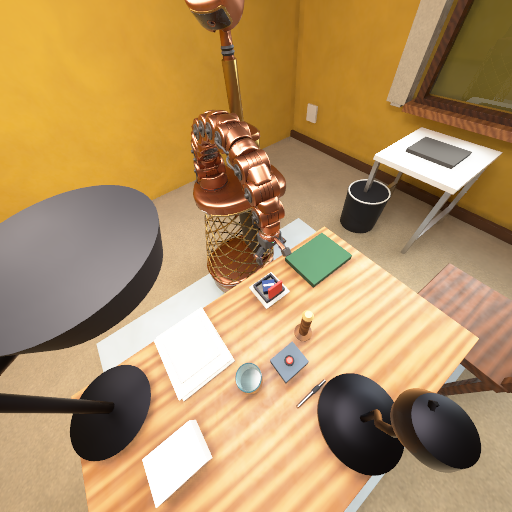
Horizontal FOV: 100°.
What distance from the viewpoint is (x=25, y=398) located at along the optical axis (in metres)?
0.496

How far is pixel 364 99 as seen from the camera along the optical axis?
2.350 meters

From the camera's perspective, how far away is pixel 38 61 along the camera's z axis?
1.594m

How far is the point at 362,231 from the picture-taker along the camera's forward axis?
83.80 inches

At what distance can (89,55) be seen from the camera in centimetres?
172.0

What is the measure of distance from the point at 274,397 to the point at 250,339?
21.9cm

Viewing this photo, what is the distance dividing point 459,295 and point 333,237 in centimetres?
77.8

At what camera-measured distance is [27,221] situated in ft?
0.911

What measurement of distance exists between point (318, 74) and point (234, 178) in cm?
243.3

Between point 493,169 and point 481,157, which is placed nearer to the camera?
point 481,157

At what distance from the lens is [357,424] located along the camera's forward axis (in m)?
0.658

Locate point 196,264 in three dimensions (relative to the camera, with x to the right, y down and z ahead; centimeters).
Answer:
(-58.0, 8.3, 209.7)

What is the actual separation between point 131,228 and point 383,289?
1024 millimetres

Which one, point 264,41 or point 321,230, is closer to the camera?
point 321,230

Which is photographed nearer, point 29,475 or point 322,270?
point 322,270

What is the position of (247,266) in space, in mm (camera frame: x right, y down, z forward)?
(-70, 87, 1777)

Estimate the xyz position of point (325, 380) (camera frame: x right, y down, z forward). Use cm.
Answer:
(25.1, 45.0, 77.8)

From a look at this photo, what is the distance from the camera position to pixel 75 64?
1706 millimetres

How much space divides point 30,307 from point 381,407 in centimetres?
89.1

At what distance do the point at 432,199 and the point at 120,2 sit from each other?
10.647ft

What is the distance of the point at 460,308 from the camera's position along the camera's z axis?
1152 millimetres

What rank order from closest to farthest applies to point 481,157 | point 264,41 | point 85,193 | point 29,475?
point 85,193, point 29,475, point 481,157, point 264,41

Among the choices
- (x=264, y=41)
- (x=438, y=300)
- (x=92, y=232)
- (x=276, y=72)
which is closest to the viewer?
(x=92, y=232)
